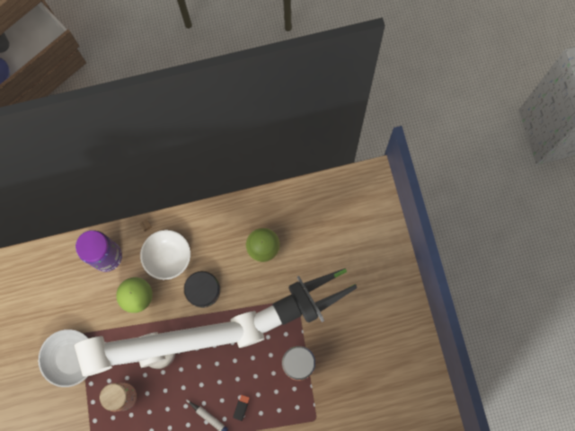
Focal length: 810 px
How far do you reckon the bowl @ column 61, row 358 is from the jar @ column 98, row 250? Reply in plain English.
approx 0.30 m
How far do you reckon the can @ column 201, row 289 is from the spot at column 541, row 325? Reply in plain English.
approx 1.44 m
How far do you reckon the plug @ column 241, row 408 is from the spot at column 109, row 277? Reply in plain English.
approx 0.45 m
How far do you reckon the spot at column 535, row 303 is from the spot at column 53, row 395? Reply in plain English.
approx 1.71 m
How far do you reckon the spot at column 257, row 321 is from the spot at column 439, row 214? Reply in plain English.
approx 1.38 m
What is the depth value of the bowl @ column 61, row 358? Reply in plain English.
Estimated at 1.91 m.
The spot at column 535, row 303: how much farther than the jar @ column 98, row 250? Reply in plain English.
1.04 m more distance.
